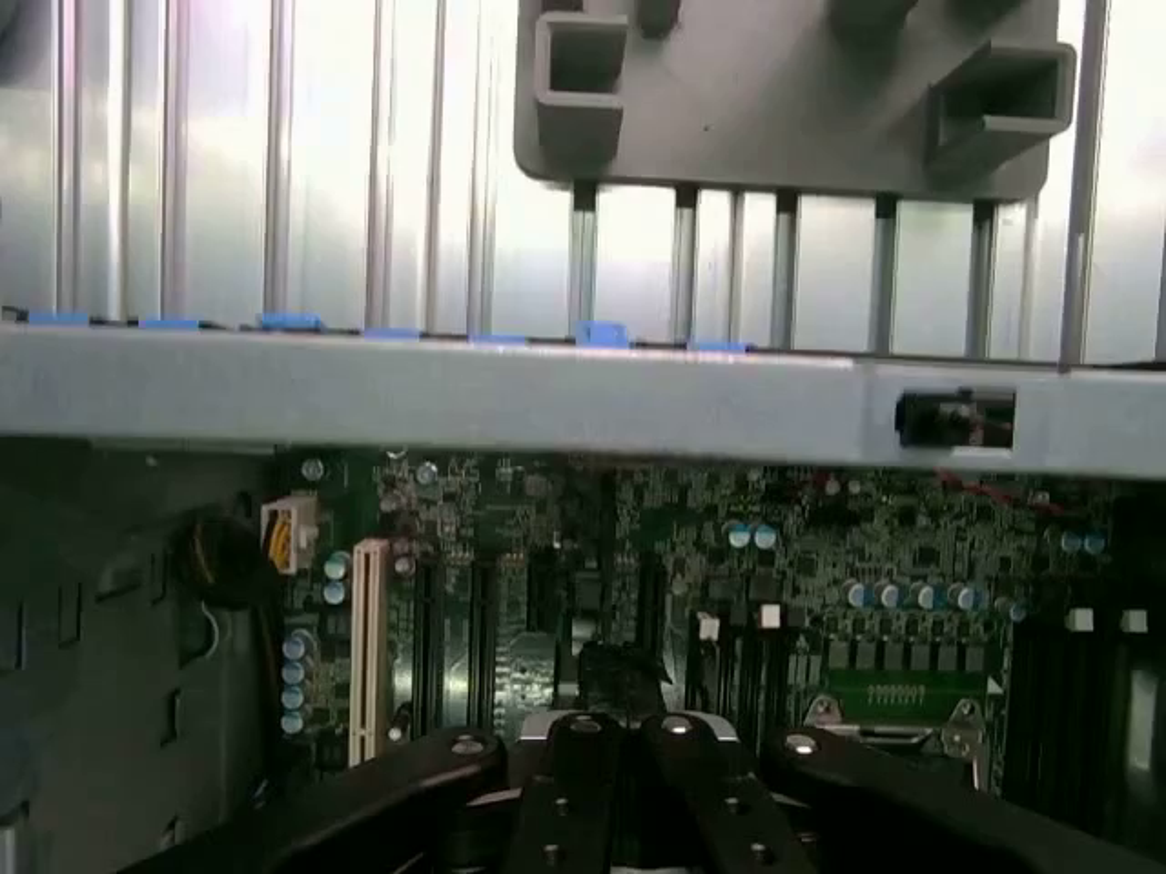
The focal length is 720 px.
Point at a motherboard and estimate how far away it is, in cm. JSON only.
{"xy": [851, 601], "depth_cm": 26.1}
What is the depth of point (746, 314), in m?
0.281
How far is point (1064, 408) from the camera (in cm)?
11.5
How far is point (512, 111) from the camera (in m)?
0.274
